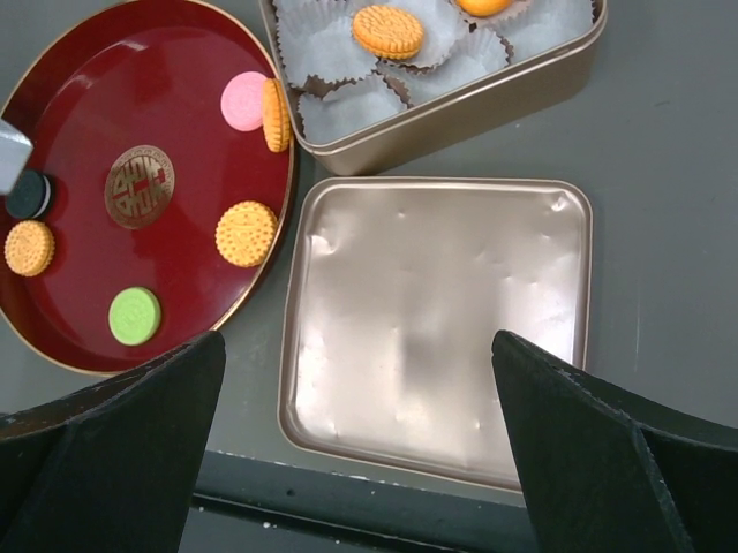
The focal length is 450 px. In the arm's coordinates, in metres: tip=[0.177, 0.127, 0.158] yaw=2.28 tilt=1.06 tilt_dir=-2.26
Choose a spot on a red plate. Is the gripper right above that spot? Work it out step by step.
Red plate: at (134, 80)
Going straight down, the gripper lands at: (429, 348)
Error right in the picture ≈ -0.249 m
Error up in the picture ≈ 0.228 m
Picture right, in the arm's axes = (cos(yaw), sin(yaw)) = (cos(2.28), sin(2.28)) = (-0.651, 0.759)
Picture up, in the arm's axes = (-sin(yaw), cos(yaw)) = (-0.759, -0.651)
Move = error right × picture right + error up × picture up = -0.249 × (-0.651, 0.759) + 0.228 × (-0.759, -0.651) = (-0.011, -0.337) m
Target = tip + move = (0.177, 0.127) + (-0.011, -0.337) = (0.166, -0.210) m
Distance to move = √((-0.011)² + (-0.337)²) = 0.337 m
Lined up (within 0.02 m)? 0.337 ≥ 0.02, so no
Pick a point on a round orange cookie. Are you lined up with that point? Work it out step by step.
Round orange cookie: at (388, 31)
Going straight down, the gripper lands at: (429, 348)
Error right in the picture ≈ -0.020 m
Error up in the picture ≈ 0.211 m
Picture right, in the arm's axes = (cos(yaw), sin(yaw)) = (cos(2.28), sin(2.28)) = (-0.651, 0.759)
Picture up, in the arm's axes = (-sin(yaw), cos(yaw)) = (-0.759, -0.651)
Move = error right × picture right + error up × picture up = -0.020 × (-0.651, 0.759) + 0.211 × (-0.759, -0.651) = (-0.147, -0.153) m
Target = tip + move = (0.177, 0.127) + (-0.147, -0.153) = (0.030, -0.026) m
Distance to move = √((-0.147)² + (-0.153)²) = 0.212 m
Lined up (within 0.02 m)? 0.212 ≥ 0.02, so no
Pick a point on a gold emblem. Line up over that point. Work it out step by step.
Gold emblem: at (140, 184)
Going straight down, the gripper lands at: (429, 348)
Error right in the picture ≈ -0.236 m
Error up in the picture ≈ 0.132 m
Picture right, in the arm's axes = (cos(yaw), sin(yaw)) = (cos(2.28), sin(2.28)) = (-0.651, 0.759)
Picture up, in the arm's axes = (-sin(yaw), cos(yaw)) = (-0.759, -0.651)
Move = error right × picture right + error up × picture up = -0.236 × (-0.651, 0.759) + 0.132 × (-0.759, -0.651) = (0.053, -0.265) m
Target = tip + move = (0.177, 0.127) + (0.053, -0.265) = (0.230, -0.138) m
Distance to move = √(0.053² + (-0.265)²) = 0.270 m
Lined up before moving (within 0.02 m)? 0.270 ≥ 0.02, so no
